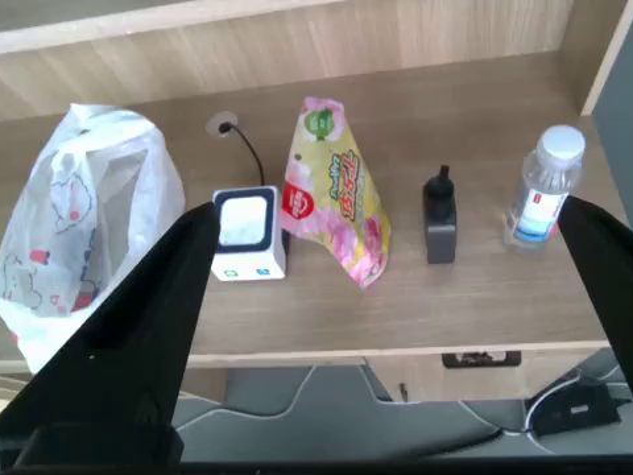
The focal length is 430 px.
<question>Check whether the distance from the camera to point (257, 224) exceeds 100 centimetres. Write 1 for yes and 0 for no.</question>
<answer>0</answer>
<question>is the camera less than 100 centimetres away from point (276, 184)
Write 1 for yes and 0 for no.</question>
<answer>1</answer>
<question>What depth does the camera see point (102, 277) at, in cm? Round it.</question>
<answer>It's roughly 61 centimetres from the lens.</answer>
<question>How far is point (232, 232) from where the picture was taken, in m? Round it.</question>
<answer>Approximately 0.58 metres.</answer>
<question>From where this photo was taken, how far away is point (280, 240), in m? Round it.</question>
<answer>It's roughly 0.58 metres from the lens.</answer>
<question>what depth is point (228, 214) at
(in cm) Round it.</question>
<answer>59 centimetres, roughly.</answer>
